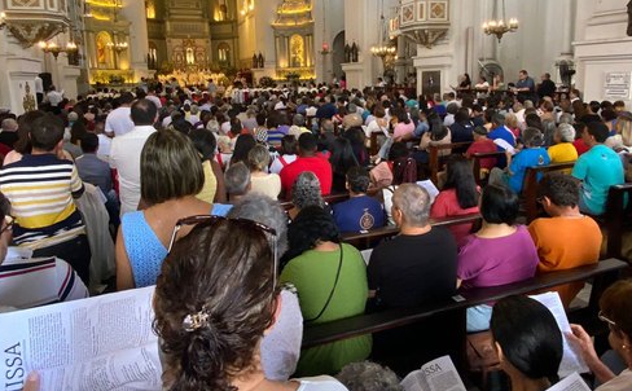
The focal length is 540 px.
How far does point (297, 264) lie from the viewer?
85.0 inches

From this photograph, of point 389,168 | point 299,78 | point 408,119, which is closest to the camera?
point 389,168

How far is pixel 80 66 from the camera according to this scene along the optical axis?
18.2 meters

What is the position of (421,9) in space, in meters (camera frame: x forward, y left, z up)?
(12.68, -2.51, 4.40)

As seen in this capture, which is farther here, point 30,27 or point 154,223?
point 30,27

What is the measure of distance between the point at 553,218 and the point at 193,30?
92.6ft

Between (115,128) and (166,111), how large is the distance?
2.71 m

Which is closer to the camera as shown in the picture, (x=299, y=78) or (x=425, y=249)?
(x=425, y=249)

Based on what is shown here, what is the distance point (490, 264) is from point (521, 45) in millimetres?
14444

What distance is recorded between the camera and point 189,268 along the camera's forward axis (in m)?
0.84

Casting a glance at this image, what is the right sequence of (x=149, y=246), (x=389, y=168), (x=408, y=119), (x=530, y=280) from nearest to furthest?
1. (x=149, y=246)
2. (x=530, y=280)
3. (x=389, y=168)
4. (x=408, y=119)

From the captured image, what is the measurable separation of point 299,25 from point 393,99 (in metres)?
11.4

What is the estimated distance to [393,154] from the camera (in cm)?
626

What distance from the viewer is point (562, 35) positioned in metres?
13.5

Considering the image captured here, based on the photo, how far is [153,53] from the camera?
28.0 meters

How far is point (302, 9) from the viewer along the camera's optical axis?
22783 millimetres

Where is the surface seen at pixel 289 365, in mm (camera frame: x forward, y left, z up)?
(1742, 83, -545)

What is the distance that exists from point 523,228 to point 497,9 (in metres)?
15.0

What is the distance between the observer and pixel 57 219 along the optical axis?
2.57 meters

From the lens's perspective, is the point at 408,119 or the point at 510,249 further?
the point at 408,119

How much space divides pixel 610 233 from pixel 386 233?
2.09 meters

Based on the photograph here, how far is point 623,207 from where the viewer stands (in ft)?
13.8

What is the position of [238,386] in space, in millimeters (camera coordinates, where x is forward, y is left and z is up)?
(836, 117, -293)
